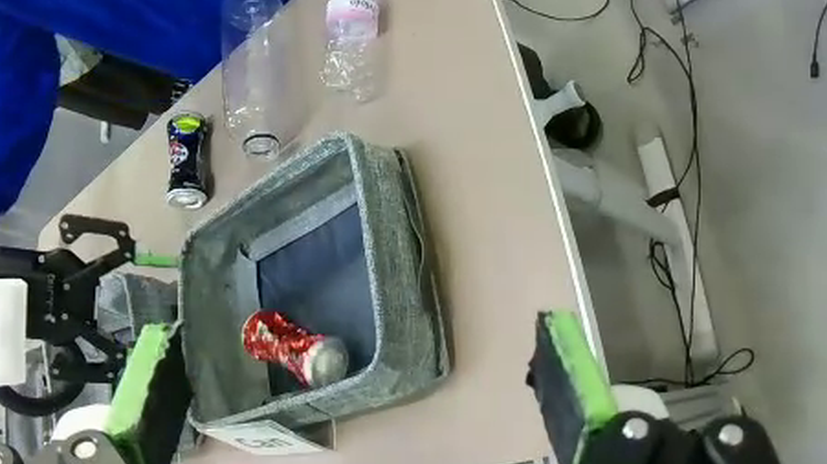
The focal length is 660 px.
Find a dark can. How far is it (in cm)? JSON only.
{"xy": [189, 127], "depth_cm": 89.4}
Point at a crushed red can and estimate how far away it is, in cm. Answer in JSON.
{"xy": [275, 340], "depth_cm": 61.8}
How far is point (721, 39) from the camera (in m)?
1.13
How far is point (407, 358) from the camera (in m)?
0.49
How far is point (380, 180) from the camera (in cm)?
55.9
